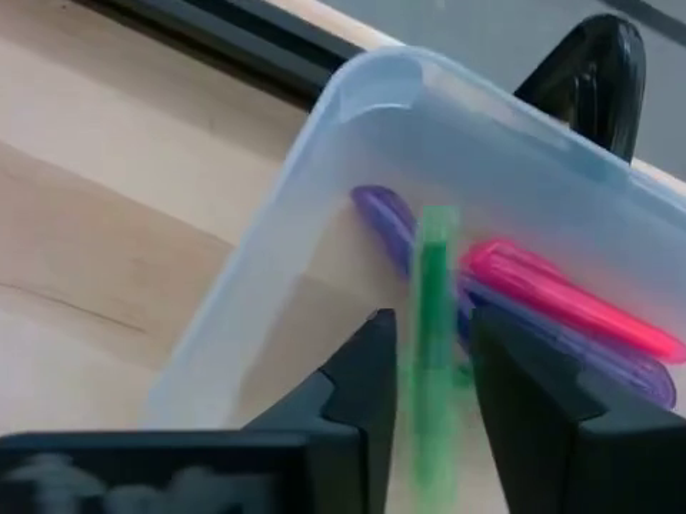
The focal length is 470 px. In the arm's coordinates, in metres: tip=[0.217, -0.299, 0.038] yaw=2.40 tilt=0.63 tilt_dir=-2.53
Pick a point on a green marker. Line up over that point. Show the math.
Green marker: pixel (435, 356)
Spot straight below the gripper: (414, 341)
Gap right in the picture ≈ 0.007 m
Gap up in the picture ≈ -0.005 m
Picture right, in the arm's axes = (cos(yaw), sin(yaw)) = (cos(2.40), sin(2.40)) = (-0.737, 0.675)
Picture up, in the arm's axes = (-sin(yaw), cos(yaw)) = (-0.675, -0.737)
Move = gap right × picture right + gap up × picture up = 0.007 × (-0.737, 0.675) + (-0.005) × (-0.675, -0.737) = (-0.002, 0.008) m
Target = tip + move = (0.217, -0.299) + (-0.002, 0.008) = (0.215, -0.291) m
Length of the move = √((-0.002)² + 0.008²) = 0.008 m
Lined up already (within 0.02 m)? 0.008 < 0.02, so yes
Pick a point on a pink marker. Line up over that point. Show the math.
Pink marker: pixel (570, 309)
Spot straight below the gripper: (414, 341)
Gap right in the picture ≈ 0.051 m
Gap up in the picture ≈ 0.010 m
Picture right, in the arm's axes = (cos(yaw), sin(yaw)) = (cos(2.40), sin(2.40)) = (-0.737, 0.675)
Picture up, in the arm's axes = (-sin(yaw), cos(yaw)) = (-0.675, -0.737)
Move = gap right × picture right + gap up × picture up = 0.051 × (-0.737, 0.675) + 0.010 × (-0.675, -0.737) = (-0.044, 0.027) m
Target = tip + move = (0.217, -0.299) + (-0.044, 0.027) = (0.173, -0.272) m
Length of the move = √((-0.044)² + 0.027²) = 0.052 m
Lined up already (within 0.02 m)? 0.052 ≥ 0.02, so no
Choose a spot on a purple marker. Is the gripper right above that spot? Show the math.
Purple marker: pixel (400, 227)
Spot straight below the gripper: (414, 341)
Gap right in the picture ≈ -0.003 m
Gap up in the picture ≈ 0.036 m
Picture right, in the arm's axes = (cos(yaw), sin(yaw)) = (cos(2.40), sin(2.40)) = (-0.737, 0.675)
Picture up, in the arm's axes = (-sin(yaw), cos(yaw)) = (-0.675, -0.737)
Move = gap right × picture right + gap up × picture up = -0.003 × (-0.737, 0.675) + 0.036 × (-0.675, -0.737) = (-0.022, -0.029) m
Target = tip + move = (0.217, -0.299) + (-0.022, -0.029) = (0.195, -0.328) m
Length of the move = √((-0.022)² + (-0.029)²) = 0.036 m
Lined up (within 0.02 m)? 0.036 ≥ 0.02, so no
